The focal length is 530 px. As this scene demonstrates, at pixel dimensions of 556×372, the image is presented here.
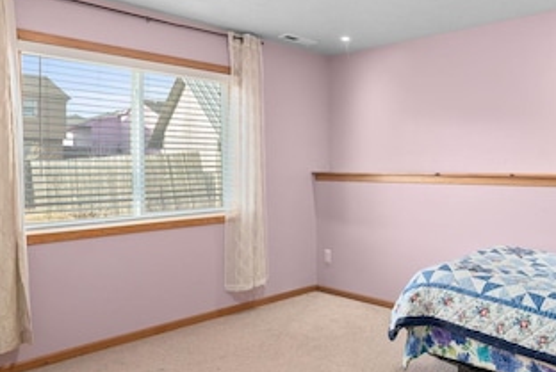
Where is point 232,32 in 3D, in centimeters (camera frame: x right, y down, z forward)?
(-32, -120, 433)

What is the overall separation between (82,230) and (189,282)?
33.9 inches

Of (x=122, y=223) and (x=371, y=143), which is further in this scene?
(x=371, y=143)

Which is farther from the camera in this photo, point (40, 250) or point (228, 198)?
point (228, 198)

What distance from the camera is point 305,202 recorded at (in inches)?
195

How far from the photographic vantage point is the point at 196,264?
4257 mm

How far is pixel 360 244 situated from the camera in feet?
15.3

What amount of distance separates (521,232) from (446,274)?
1.11m

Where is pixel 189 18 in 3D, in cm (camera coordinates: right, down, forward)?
(-60, -122, 411)

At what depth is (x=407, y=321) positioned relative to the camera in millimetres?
2745

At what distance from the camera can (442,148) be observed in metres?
4.07

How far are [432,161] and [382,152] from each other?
0.54 metres

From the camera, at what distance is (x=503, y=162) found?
12.0 feet

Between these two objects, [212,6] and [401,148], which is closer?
[212,6]

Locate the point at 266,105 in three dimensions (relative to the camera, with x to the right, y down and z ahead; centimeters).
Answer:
(-7, -68, 460)

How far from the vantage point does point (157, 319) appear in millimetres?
4067

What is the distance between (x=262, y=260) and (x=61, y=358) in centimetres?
149

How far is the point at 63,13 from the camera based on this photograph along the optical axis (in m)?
3.65

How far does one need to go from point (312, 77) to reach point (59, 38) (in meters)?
2.09

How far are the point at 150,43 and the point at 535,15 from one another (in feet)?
8.84

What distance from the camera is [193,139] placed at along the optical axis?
4315 millimetres
